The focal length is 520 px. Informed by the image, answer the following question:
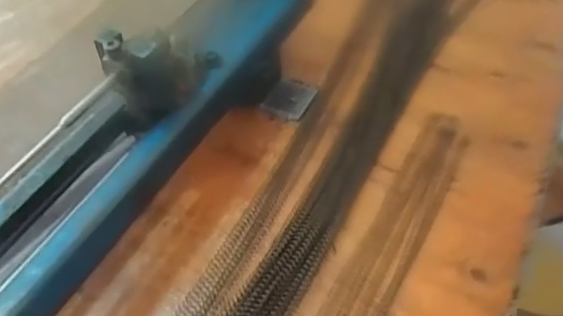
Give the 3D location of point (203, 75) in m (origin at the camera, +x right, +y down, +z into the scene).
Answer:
(-0.068, -0.072, 0.457)

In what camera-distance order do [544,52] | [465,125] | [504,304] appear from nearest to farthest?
[504,304], [465,125], [544,52]

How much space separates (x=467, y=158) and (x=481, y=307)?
0.150 metres

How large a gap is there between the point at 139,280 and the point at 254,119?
0.653 ft

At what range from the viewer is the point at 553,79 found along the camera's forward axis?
548mm

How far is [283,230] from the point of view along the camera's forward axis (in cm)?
46.7

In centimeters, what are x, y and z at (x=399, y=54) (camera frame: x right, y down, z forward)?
(13.3, -11.7, 59.1)

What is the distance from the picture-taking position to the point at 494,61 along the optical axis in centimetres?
58.1

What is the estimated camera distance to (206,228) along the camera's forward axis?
0.472 meters

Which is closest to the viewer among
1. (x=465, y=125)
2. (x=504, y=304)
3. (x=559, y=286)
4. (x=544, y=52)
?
(x=504, y=304)

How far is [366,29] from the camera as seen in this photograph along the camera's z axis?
624 millimetres

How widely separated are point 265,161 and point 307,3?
18.5 centimetres

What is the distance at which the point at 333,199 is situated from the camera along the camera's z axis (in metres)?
0.485

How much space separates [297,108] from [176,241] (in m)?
0.189

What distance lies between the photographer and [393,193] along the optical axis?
0.480 meters

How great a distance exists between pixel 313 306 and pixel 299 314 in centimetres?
1.3

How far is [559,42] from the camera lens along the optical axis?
0.603 meters

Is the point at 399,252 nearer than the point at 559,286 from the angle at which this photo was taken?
Yes

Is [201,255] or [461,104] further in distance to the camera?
[461,104]

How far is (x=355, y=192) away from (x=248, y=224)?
103 millimetres

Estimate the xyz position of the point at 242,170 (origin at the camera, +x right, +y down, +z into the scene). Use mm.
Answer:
(-37, 12, 509)

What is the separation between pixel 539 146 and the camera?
1.650 feet

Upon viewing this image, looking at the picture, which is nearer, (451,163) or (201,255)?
(201,255)
